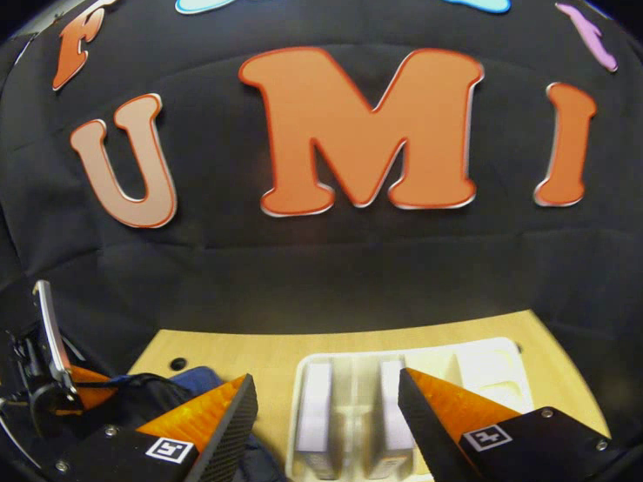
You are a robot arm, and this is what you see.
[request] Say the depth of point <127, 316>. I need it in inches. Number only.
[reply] 24.8
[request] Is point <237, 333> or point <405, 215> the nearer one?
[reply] point <405, 215>
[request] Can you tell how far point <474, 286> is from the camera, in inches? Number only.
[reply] 22.2
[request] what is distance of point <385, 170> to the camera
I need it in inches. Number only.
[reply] 16.4
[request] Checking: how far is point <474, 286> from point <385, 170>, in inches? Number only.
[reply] 14.9
